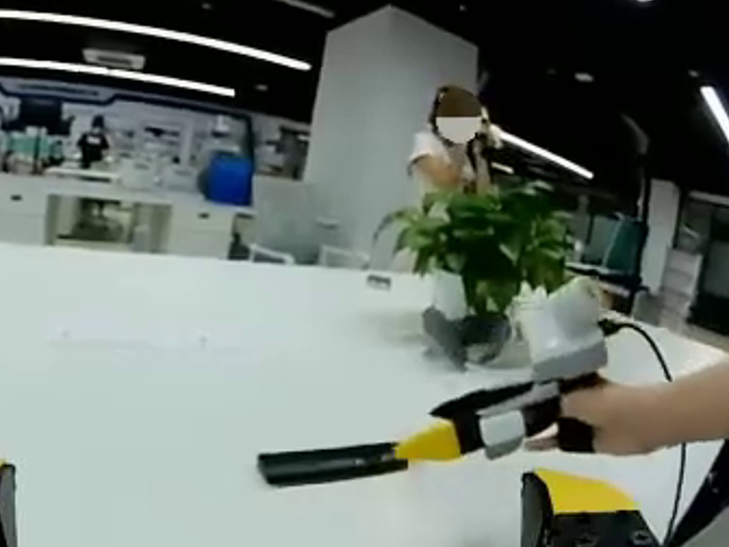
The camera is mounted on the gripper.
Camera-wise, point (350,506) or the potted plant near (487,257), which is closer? Going with point (350,506).
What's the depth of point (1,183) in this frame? The camera is 182.1 cm from point (1,183).
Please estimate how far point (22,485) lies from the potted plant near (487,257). roughly 76.1 cm
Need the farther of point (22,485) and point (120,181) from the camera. Farther: point (120,181)
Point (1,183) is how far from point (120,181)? Estimated: 92.0 cm.
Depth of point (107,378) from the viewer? 45.5 cm.
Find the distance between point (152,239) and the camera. 273.4 cm from the camera.
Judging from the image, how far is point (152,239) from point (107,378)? That's roughly 253.9 cm.
